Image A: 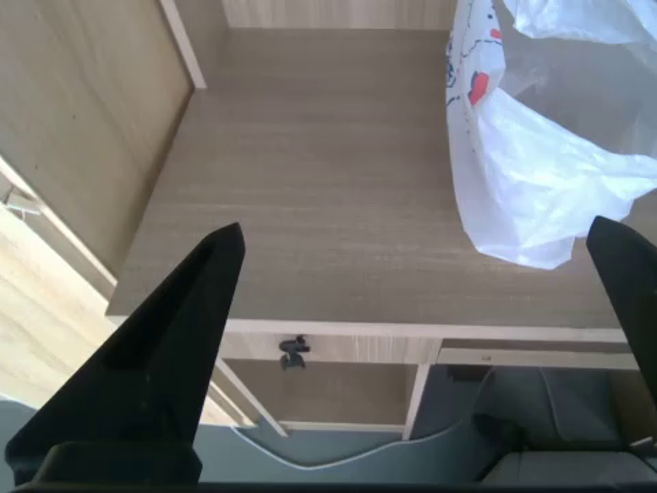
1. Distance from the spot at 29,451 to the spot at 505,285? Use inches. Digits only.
15.5
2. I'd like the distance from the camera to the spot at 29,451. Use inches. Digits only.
2.8
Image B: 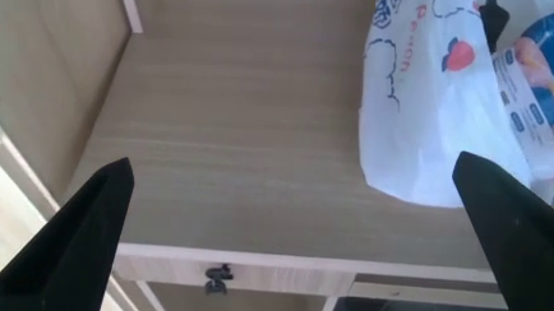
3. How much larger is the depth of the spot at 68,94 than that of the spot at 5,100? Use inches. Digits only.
3.9
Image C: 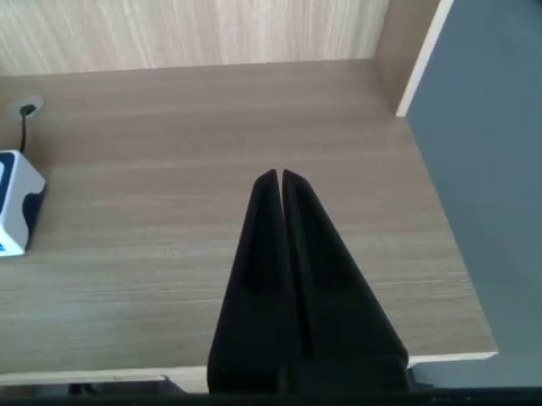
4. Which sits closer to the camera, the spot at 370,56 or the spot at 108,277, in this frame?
spot at 108,277
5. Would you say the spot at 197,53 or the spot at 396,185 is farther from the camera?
spot at 197,53
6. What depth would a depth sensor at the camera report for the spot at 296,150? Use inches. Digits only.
20.0
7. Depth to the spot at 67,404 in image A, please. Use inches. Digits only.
3.0
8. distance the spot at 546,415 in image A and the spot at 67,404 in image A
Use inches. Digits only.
43.0
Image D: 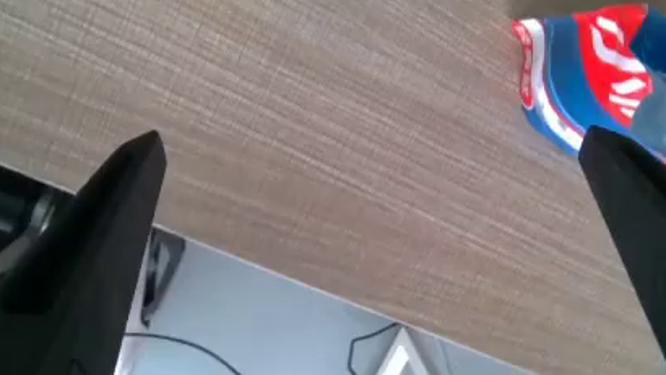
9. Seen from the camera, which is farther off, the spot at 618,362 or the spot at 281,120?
spot at 618,362
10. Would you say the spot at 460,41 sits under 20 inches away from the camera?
Yes
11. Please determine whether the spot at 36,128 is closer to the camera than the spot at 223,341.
Yes
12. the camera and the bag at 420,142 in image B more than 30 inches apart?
No
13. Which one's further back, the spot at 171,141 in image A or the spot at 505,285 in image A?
spot at 171,141 in image A
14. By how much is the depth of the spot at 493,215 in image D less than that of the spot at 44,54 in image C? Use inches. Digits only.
10.5
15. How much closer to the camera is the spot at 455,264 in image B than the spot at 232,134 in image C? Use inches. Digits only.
4.9
